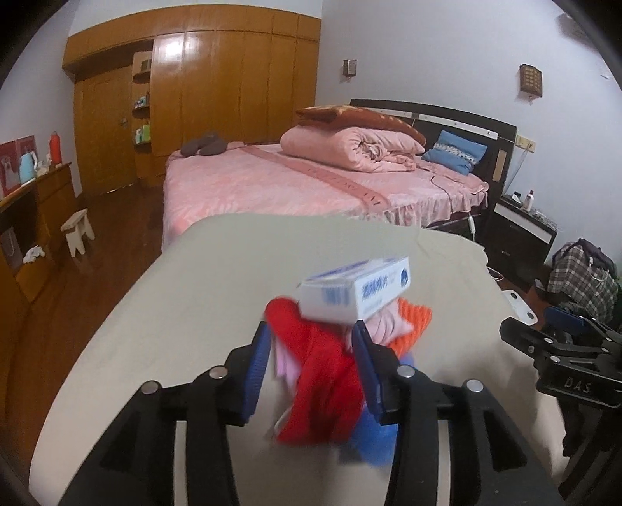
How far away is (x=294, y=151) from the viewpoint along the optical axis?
130.1 centimetres

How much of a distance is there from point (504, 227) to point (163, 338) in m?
1.711

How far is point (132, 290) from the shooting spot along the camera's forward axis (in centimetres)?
24.8

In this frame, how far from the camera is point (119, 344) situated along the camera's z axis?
0.181 meters

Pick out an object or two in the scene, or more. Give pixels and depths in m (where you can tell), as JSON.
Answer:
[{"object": "beige table", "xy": [201, 280], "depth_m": 0.281}, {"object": "wooden wardrobe", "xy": [195, 96], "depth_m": 2.082}, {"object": "blue plastic bag", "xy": [373, 439], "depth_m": 0.109}, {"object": "red cloth", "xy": [324, 385], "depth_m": 0.146}, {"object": "dresser", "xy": [27, 217]}]

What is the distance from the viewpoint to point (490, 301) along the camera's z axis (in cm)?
28.0

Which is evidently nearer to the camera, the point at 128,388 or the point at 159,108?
the point at 128,388

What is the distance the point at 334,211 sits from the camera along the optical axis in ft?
2.323

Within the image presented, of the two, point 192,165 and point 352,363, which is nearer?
point 352,363

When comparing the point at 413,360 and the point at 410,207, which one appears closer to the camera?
the point at 413,360

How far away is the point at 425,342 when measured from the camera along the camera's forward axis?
22.2 centimetres

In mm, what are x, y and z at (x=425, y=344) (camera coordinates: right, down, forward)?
(120, 83, 220)

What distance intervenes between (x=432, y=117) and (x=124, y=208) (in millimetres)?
3127

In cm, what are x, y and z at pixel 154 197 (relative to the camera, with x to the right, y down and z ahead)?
(-171.1, -73.7, 211.9)

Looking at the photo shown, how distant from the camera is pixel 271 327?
19.7 cm

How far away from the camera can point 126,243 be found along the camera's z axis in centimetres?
136.4

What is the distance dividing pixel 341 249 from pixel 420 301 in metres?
0.142

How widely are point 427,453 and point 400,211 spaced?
92.6cm
